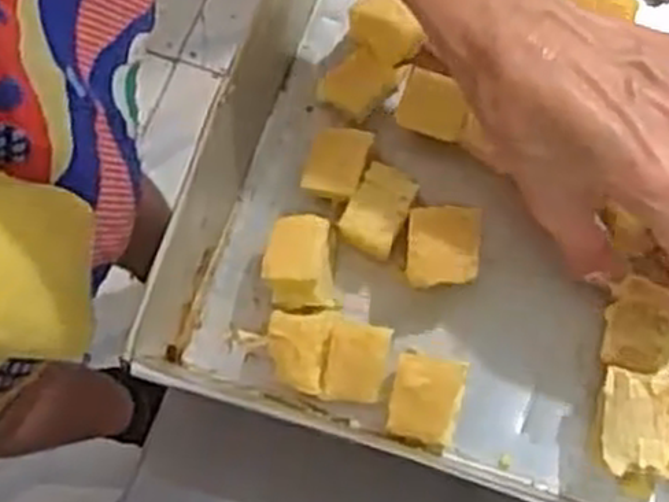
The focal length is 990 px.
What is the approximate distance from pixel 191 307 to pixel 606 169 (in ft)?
0.580

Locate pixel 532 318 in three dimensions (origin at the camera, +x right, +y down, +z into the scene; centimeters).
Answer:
(8.0, 2.6, 38.8)

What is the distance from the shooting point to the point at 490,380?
1.264 ft

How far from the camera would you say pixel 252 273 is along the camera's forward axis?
1.335ft

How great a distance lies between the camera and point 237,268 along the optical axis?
406 millimetres

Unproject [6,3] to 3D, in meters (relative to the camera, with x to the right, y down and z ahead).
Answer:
(-0.170, -0.135, 0.558)

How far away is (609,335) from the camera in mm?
354

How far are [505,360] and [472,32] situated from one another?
13.9 cm

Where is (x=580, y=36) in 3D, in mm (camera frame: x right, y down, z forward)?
(80, -70, 307)

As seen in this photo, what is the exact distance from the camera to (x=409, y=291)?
0.396m

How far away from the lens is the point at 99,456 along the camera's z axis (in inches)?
47.68

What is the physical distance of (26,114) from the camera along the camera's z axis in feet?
1.845

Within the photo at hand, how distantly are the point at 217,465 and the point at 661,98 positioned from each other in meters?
0.227

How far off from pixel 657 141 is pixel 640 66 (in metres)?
0.027

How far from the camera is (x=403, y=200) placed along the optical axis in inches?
14.81

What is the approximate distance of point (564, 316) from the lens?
385 millimetres
